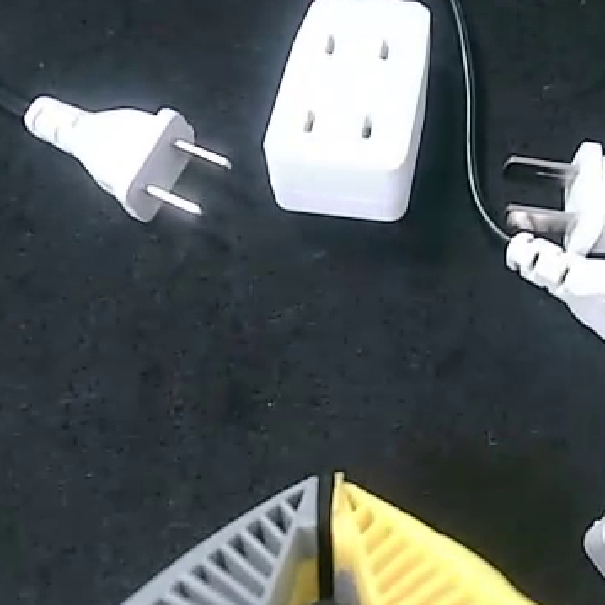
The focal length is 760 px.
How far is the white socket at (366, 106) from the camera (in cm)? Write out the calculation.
Real size ~ 3.0 cm
Edge pixels: (277, 95), (423, 113)
Size in pixels = sqrt((423 - 277)**2 + (113 - 95)**2) = 147 px
Distance = focal length * real size / size in pixels = 760 * 3.0 / 147 = 15.5 cm
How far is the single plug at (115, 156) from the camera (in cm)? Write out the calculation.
Real size ~ 1.9 cm
Edge pixels: (96, 181), (152, 113)
Size in pixels = sqrt((152 - 96)**2 + (181 - 113)**2) = 88 px
Distance = focal length * real size / size in pixels = 760 * 1.9 / 88 = 16.4 cm
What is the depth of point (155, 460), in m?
0.160
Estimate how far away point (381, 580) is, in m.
0.104
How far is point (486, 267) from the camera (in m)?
0.168
